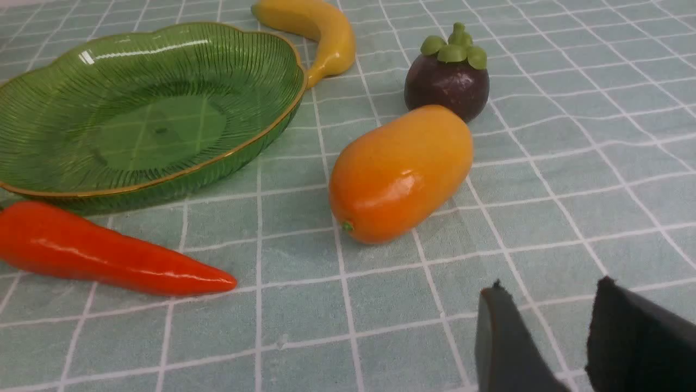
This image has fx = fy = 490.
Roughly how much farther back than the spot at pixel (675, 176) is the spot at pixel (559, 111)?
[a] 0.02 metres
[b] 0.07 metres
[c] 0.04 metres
b
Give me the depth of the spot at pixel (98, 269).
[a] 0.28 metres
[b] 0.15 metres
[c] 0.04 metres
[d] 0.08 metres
a
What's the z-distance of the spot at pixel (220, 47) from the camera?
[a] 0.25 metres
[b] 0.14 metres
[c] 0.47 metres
c
